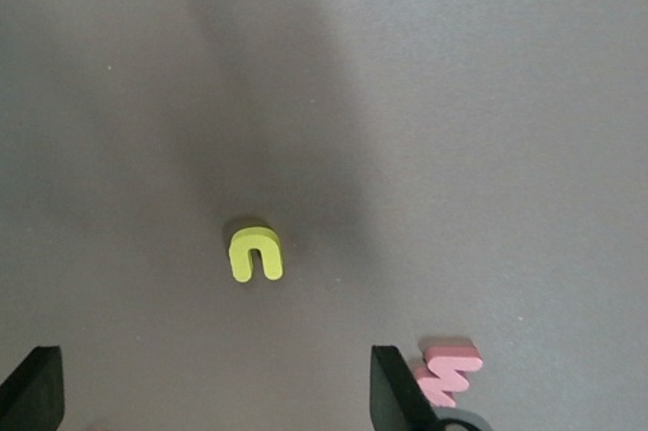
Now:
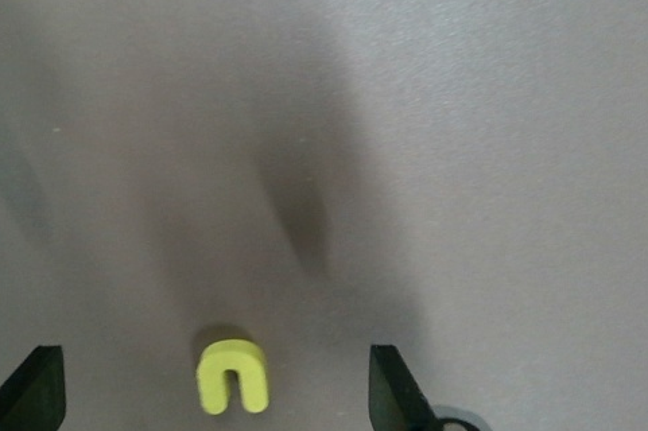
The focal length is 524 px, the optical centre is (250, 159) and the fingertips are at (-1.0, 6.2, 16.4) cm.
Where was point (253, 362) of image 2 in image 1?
[271, 243]
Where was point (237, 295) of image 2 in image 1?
[258, 193]
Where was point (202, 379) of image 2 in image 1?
[232, 256]
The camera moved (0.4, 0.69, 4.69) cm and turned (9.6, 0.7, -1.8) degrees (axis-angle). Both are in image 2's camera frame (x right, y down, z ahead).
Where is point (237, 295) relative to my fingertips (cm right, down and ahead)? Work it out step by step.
Same point in image 1: (258, 193)
Lens distortion: small
Corrected for the turn = (258, 193) rotated by (-9.6, -0.7, 1.8) degrees = (249, 283)
Shift in x = 249 - 237 = 12 px
Pixels from centre = 249 - 250 = -1 px
Depth = (focal length × move right - pixels from centre × move ahead) / shift = (524 × 0.4 - (-1) × 4.69) / 12 = (209.6 - (-4.69)) / 12 = 214.29 / 12 = 17.9 cm
Right of the camera = (x - centre x) × depth / focal length = (237 - 250) × 17.9 / 524 = -0.4 cm
Down from the camera = (y - centre y) × depth / focal length = (295 - 159) × 17.9 / 524 = 4.6 cm
Offset = (right, down, depth) - fingertips = (-0.4, 4.6, 17.9) - (-1.0, 6.2, 16.4) = (0.6, -1.6, 1.5) cm
Would closing now pinch that exact spot? no
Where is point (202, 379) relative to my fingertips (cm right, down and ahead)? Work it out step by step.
Same point in image 1: (232, 256)
Lens distortion: small
Corrected for the turn = (232, 256) rotated by (-9.6, -0.7, 1.8) degrees = (220, 350)
Shift in y = 350 - 379 = -29 px
Pixels from centre = 350 - 159 = 191 px
Depth = (focal length × move down - pixels from centre × move ahead) / shift = (524 × 0.69 - 191 × 4.69) / (-29) = (361.56 - 895.79) / (-29) = -534.23 / (-29) = 18.4 cm
Right of the camera = (x - centre x) × depth / focal length = (202 - 250) × 18.4 / 524 = -1.7 cm
Down from the camera = (y - centre y) × depth / focal length = (379 - 159) × 18.4 / 524 = 7.7 cm
Offset = (right, down, depth) - fingertips = (-1.7, 7.7, 18.4) - (-1.0, 6.2, 16.4) = (-0.7, 1.5, 2.0) cm
Would closing now pinch that exact spot? no
